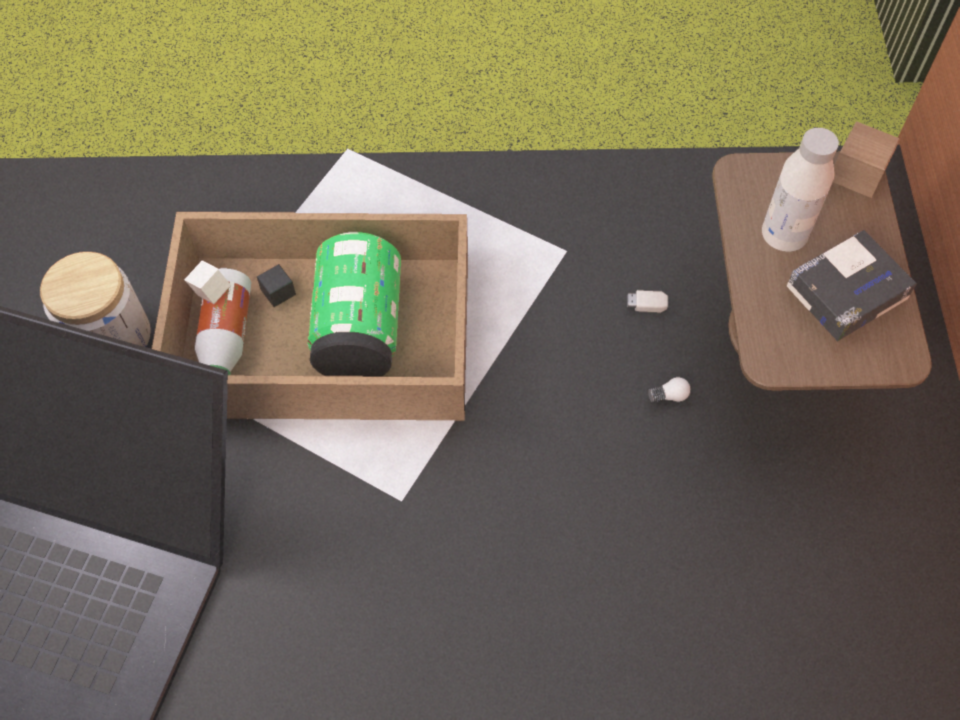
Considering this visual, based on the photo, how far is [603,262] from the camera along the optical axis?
1224 mm

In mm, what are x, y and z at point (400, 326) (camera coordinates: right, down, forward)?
(-83, -35, 1182)

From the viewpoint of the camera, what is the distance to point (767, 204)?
3.607 feet

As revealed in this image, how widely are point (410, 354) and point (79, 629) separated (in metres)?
0.408

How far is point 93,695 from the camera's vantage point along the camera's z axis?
0.989m

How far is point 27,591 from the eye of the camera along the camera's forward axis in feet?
3.395

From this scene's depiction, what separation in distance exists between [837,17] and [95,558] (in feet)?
6.605

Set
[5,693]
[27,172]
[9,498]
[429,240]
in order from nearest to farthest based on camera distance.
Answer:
[5,693], [9,498], [429,240], [27,172]

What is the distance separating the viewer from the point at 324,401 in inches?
43.24

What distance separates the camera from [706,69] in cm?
236.7

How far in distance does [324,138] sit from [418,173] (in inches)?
41.42

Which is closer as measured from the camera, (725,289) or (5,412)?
(5,412)

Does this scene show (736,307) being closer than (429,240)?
Yes

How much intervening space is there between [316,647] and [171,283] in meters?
0.385

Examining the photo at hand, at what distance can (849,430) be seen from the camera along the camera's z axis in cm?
112.3

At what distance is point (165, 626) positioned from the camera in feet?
3.341

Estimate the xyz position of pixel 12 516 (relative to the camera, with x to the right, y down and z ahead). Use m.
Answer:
(-0.443, 0.148, 1.071)
